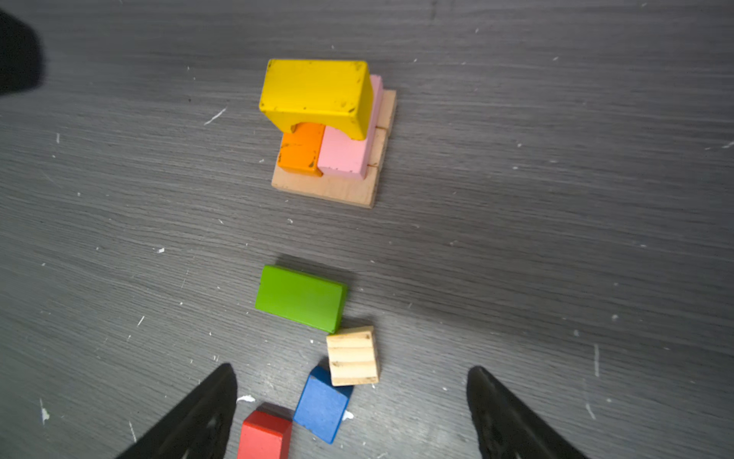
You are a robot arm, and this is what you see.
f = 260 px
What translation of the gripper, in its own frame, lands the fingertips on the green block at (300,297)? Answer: Left: 32 millimeters, then down: 28 millimeters, then forward: 74 millimeters.
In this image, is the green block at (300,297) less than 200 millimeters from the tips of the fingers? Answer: Yep.
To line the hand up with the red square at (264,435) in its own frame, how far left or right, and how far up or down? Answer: Left: 56 millimeters, then down: 101 millimeters.
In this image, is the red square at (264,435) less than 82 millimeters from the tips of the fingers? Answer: Nope.
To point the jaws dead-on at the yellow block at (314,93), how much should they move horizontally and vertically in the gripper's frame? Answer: Left: 18 millimeters, then up: 87 millimeters.
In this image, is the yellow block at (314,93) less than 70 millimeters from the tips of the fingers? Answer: Nope.
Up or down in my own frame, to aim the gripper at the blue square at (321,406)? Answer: Down.
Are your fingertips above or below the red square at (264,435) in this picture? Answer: Above.
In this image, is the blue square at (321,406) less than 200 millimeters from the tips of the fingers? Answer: Yep.
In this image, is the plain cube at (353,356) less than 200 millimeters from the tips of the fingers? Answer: Yep.
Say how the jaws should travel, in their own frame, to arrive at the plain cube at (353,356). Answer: Right: 3 millimeters, then down: 51 millimeters, then forward: 50 millimeters.
